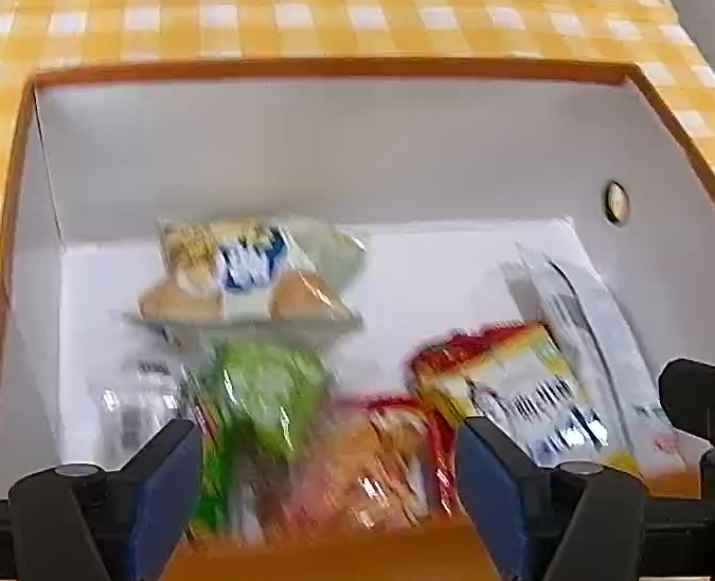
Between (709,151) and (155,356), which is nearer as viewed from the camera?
(155,356)

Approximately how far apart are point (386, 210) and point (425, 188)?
23mm

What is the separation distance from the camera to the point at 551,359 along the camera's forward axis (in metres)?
0.337

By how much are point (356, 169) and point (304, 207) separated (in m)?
0.034

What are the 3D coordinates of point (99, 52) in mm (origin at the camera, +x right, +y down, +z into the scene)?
(-175, -161, 500)

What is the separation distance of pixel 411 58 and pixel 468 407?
15.5cm

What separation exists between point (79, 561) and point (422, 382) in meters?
0.270

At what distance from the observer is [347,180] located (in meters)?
0.390

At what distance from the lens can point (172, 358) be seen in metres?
0.349

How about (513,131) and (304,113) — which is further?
(513,131)

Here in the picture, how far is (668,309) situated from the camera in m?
0.363

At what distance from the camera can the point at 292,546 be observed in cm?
19.7

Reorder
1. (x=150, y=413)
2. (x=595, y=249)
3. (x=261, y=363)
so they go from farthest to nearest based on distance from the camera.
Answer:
1. (x=595, y=249)
2. (x=150, y=413)
3. (x=261, y=363)

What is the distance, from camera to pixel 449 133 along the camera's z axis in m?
0.380

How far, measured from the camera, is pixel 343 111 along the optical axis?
0.355 metres

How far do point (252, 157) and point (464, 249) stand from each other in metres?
0.128

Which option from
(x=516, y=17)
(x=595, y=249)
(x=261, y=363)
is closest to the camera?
(x=261, y=363)

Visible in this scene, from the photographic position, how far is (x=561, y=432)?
0.314m

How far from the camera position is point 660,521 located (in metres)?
0.094

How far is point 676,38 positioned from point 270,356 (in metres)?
0.509

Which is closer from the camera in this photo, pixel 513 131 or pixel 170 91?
pixel 170 91

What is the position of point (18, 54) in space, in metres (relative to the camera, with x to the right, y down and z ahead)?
(-0.232, -0.160, 0.489)

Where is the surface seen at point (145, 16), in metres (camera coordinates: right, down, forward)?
(-0.152, -0.197, 0.532)
